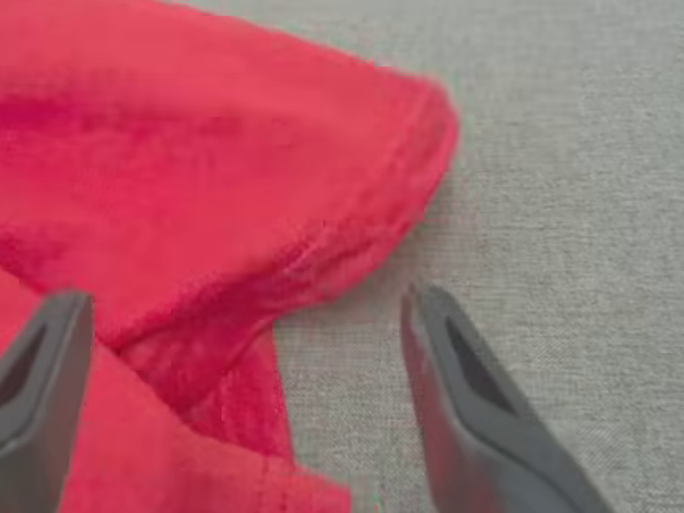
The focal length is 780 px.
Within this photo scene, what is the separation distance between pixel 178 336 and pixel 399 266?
0.066 metres

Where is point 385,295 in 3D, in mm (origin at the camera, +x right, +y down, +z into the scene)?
(12, 11, 216)

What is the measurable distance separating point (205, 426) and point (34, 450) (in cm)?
11.4

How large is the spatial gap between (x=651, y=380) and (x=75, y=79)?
0.573 ft

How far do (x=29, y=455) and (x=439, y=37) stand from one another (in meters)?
0.261

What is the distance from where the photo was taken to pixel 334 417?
0.193 m

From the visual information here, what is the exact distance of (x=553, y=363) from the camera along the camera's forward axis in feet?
0.646

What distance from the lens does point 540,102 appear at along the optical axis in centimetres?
27.0

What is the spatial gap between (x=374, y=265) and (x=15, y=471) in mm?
143

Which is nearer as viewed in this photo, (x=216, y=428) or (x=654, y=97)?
(x=216, y=428)

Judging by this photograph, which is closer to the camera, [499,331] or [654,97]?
[499,331]

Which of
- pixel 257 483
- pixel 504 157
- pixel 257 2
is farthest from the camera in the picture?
pixel 257 2

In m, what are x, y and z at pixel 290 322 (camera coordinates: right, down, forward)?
(-0.014, 0.018, 0.213)

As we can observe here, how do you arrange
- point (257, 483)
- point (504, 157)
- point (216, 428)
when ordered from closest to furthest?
1. point (257, 483)
2. point (216, 428)
3. point (504, 157)

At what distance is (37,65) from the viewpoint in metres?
0.219

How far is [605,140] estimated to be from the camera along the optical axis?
253 mm

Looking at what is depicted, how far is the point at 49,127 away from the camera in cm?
22.1

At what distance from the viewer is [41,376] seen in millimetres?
88

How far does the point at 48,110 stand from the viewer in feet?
0.721

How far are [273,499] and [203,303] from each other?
0.058 m

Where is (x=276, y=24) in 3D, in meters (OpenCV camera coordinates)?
(-0.028, -0.099, 0.328)

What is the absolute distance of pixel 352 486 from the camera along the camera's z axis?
18.0cm
